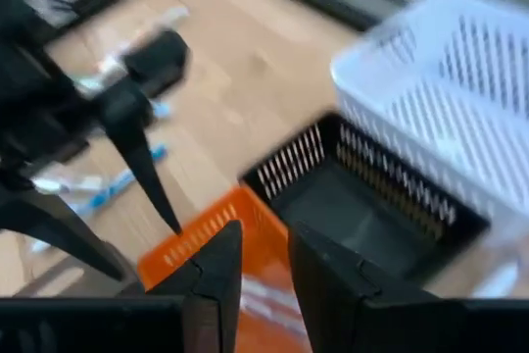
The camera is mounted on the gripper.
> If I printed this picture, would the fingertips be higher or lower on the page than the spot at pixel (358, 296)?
higher
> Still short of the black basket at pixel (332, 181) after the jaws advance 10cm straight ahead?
yes
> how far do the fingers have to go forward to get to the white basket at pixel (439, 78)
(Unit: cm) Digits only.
25.3
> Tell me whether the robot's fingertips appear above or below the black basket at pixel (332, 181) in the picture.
below
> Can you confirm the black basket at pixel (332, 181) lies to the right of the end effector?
yes
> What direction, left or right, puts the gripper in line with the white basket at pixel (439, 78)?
right
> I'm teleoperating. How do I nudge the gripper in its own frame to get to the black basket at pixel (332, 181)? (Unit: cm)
right by 8.7, down by 5.7, forward by 19.3
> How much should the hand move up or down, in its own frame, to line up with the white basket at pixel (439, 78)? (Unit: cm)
up by 3.7
